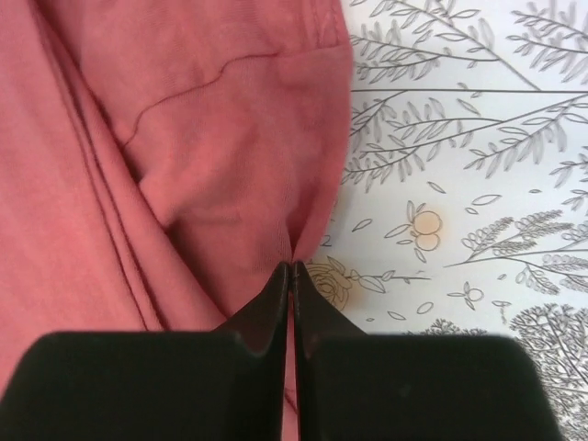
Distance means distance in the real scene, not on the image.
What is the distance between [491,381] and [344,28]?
11.6 centimetres

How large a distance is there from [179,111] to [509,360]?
0.430ft

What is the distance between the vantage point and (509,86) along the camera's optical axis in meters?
0.116

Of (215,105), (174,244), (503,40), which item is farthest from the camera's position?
(174,244)

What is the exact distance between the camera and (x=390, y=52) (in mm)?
119

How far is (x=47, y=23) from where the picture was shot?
0.436 feet

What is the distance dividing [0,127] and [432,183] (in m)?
0.173

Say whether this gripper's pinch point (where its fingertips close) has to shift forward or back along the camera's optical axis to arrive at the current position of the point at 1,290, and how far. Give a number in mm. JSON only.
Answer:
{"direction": "forward", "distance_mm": 26}

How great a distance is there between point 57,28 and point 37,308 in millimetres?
127

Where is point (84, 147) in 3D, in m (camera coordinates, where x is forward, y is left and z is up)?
(0.143, 0.084, 0.031)

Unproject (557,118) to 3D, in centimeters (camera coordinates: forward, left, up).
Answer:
(11.7, -8.6, 3.5)

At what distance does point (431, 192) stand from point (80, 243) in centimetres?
14.8

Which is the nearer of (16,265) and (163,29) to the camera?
(163,29)

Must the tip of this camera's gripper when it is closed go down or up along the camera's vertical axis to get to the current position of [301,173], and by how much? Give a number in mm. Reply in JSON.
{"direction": "up", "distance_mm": 38}

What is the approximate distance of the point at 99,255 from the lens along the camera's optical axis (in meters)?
0.157

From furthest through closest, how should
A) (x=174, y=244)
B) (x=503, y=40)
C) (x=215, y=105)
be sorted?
(x=174, y=244) → (x=215, y=105) → (x=503, y=40)

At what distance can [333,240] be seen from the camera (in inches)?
5.72

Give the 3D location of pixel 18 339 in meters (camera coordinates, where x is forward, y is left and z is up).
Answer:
(0.184, 0.142, -0.059)

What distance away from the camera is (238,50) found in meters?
0.123

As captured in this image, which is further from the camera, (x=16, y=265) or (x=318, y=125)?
(x=16, y=265)

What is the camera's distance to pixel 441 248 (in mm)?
139

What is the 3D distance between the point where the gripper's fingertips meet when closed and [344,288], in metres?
0.024

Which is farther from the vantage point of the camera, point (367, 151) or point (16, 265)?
point (16, 265)

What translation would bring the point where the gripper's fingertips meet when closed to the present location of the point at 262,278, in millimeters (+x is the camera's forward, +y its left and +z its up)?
(1, 12, -3)

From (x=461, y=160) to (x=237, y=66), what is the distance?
0.280ft

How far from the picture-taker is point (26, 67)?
5.35 inches

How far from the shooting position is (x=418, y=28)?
0.377 ft
